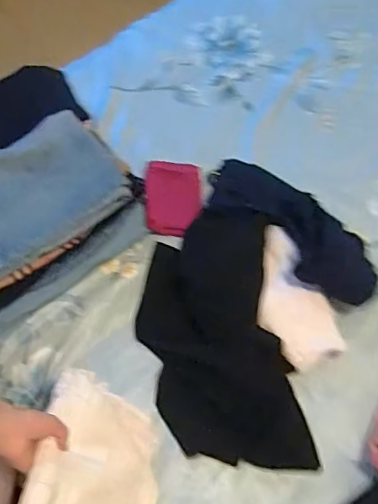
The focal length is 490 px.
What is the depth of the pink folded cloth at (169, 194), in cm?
97.0
